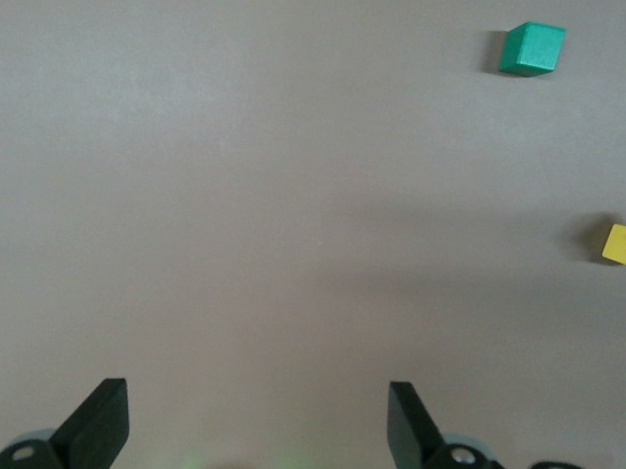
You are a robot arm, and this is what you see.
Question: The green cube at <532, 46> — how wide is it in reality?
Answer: Approximately 6.6 centimeters

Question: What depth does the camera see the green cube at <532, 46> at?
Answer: Approximately 53.7 centimeters

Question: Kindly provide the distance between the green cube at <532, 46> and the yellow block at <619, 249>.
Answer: Approximately 30.8 centimeters

